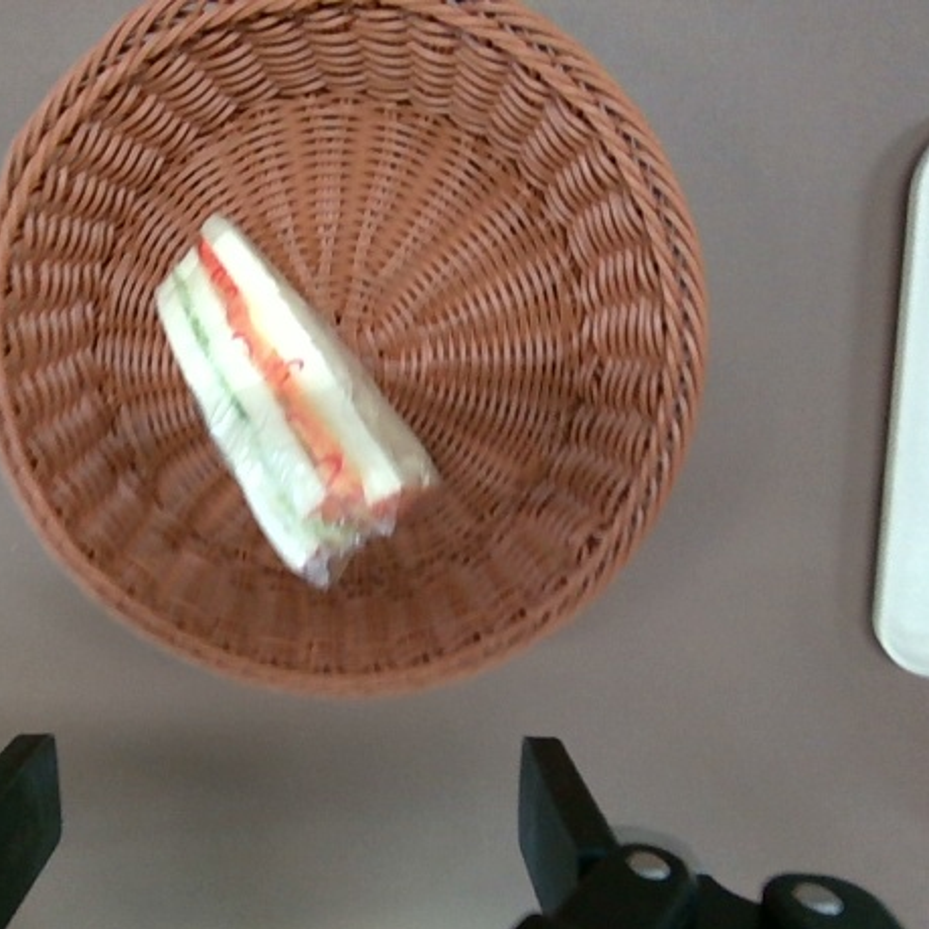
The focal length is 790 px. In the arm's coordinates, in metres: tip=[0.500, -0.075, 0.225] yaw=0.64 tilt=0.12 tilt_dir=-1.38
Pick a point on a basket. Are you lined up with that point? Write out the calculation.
Basket: pixel (436, 162)
Going straight down, the gripper lands at: (330, 572)
Offset right in the picture ≈ 0.040 m
Offset up in the picture ≈ 0.140 m
Picture right, in the arm's axes = (cos(yaw), sin(yaw)) = (cos(0.64), sin(0.64)) = (0.802, 0.597)
Picture up, in the arm's axes = (-sin(yaw), cos(yaw)) = (-0.597, 0.802)
Move = offset right × picture right + offset up × picture up = 0.040 × (0.802, 0.597) + 0.140 × (-0.597, 0.802) = (-0.051, 0.136) m
Goal = tip + move = (0.500, -0.075) + (-0.051, 0.136) = (0.449, 0.061) m
Distance to move = √((-0.051)² + 0.136²) = 0.145 m
Lined up (within 0.02 m)? 0.145 ≥ 0.02, so no
